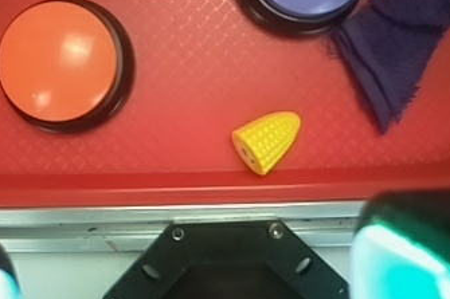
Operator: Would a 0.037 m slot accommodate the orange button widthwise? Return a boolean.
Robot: false
